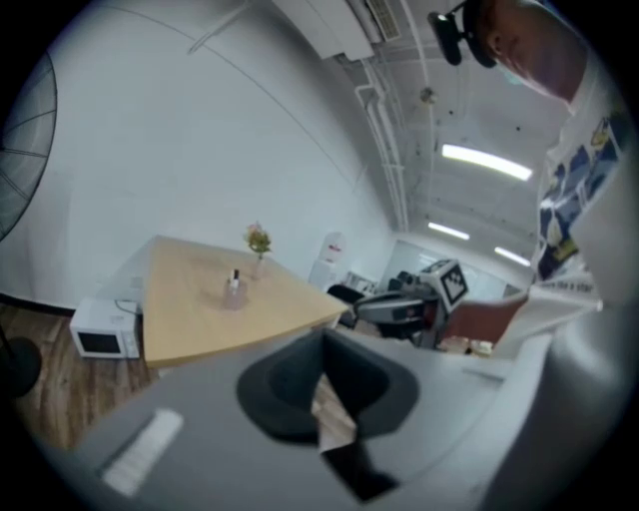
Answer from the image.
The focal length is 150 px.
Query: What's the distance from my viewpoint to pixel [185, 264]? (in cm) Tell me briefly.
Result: The distance from the camera to pixel [185, 264] is 59 cm.
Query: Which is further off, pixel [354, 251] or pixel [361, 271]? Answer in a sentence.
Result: Looking at pixel [354, 251] and pixel [361, 271], the one further back is pixel [361, 271].
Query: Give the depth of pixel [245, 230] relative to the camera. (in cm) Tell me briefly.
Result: Pixel [245, 230] has a depth from the camera of 124 cm.
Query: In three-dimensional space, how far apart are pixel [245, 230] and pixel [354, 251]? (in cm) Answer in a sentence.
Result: Taking depth into account, pixel [245, 230] and pixel [354, 251] are 239 cm apart.
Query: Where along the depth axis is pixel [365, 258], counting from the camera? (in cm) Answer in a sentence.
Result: The estimated depth of pixel [365, 258] from the camera is 383 cm.
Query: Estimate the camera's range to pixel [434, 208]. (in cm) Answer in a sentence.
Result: Relative to the camera, pixel [434, 208] sits at a depth of 406 cm.
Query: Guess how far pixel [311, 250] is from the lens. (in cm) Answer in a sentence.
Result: The distance between the camera and pixel [311, 250] comes out to 207 cm.
